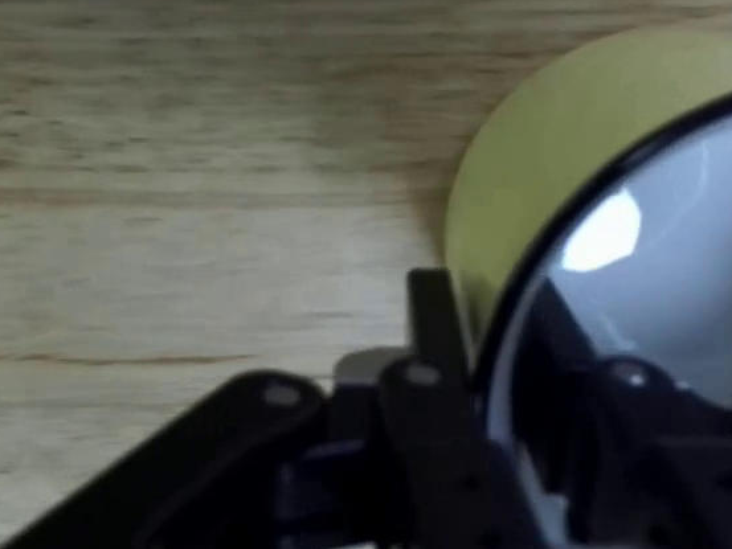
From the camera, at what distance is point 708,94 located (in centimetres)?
12.5

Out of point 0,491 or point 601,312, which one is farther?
point 0,491

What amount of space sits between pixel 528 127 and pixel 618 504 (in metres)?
0.076

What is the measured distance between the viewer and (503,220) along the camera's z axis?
0.491ft

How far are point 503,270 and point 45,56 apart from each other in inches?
4.65

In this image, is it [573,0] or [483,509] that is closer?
[483,509]

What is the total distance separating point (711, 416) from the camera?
0.129 meters

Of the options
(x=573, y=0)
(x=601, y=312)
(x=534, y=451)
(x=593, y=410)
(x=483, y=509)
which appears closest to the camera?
(x=483, y=509)

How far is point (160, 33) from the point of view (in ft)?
0.655

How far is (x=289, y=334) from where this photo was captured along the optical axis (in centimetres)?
22.6

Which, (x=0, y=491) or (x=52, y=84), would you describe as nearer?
(x=52, y=84)

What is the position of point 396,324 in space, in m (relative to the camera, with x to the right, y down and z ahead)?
(0.007, 0.011, 0.225)

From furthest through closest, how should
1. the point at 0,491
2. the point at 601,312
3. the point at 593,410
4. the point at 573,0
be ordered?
the point at 0,491
the point at 601,312
the point at 573,0
the point at 593,410

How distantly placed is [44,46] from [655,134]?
5.29 inches

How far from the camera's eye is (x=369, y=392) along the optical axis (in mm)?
135

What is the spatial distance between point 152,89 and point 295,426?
0.112 metres

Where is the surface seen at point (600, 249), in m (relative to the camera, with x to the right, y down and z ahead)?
(0.051, -0.006, 0.216)

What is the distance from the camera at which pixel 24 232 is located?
8.48 inches

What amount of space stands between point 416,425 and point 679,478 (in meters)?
0.030

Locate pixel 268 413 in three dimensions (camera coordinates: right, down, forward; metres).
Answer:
(-0.012, 0.017, 0.118)

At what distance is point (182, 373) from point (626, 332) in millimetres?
102

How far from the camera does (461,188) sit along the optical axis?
0.660 ft

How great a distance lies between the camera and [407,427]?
0.379 feet
